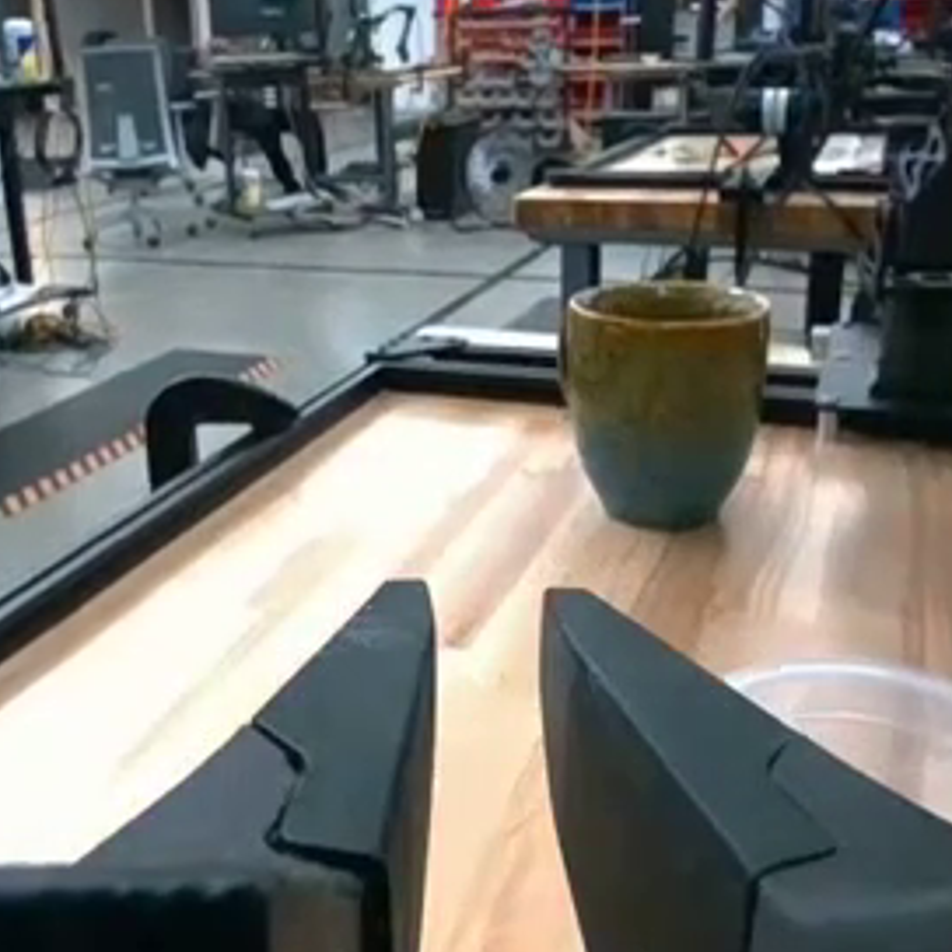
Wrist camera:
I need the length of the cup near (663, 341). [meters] 0.153 m
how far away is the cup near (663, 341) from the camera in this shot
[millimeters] 627 mm
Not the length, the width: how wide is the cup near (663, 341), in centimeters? 10.8 cm
